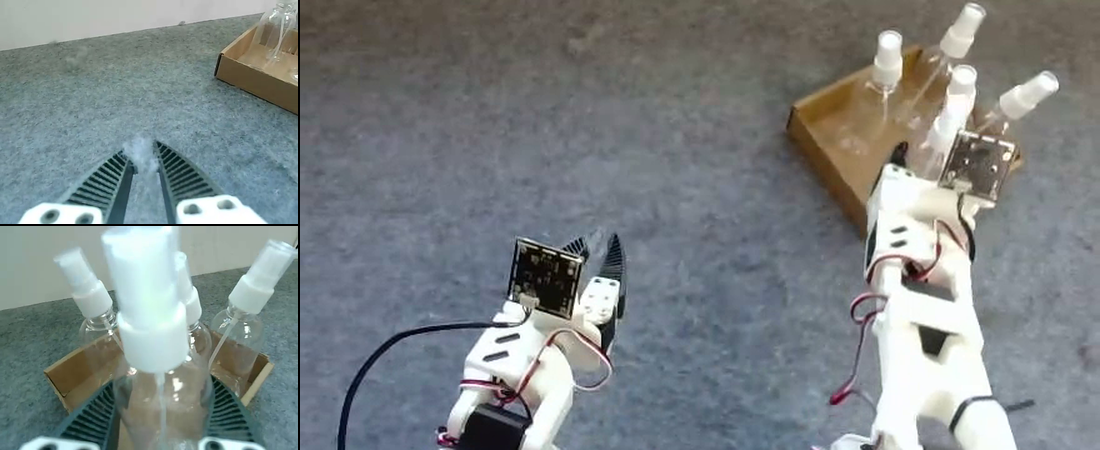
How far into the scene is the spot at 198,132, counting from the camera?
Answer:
The camera is 24.9 cm from the spot at 198,132.
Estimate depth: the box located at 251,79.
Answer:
28.1 cm, roughly.
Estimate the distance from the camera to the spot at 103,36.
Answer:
42.5 cm or so.
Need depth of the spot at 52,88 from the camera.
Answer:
Estimated at 31.2 cm.
